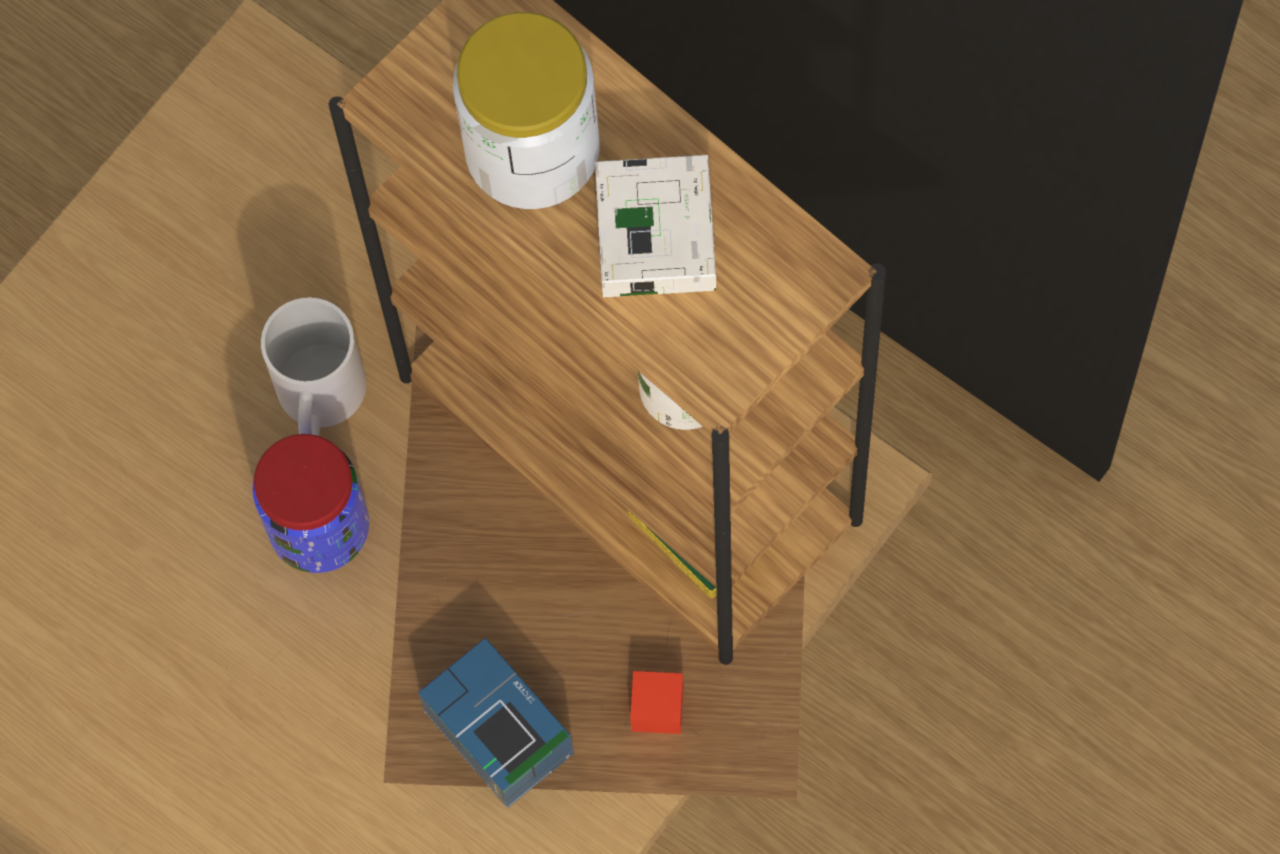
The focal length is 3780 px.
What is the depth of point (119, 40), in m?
4.068
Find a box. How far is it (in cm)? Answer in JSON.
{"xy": [655, 226], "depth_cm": 245.4}
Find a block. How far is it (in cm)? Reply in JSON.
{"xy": [657, 702], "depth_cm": 289.5}
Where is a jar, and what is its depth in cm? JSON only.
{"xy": [527, 110], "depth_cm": 237.3}
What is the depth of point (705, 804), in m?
3.776
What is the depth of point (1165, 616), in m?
3.826
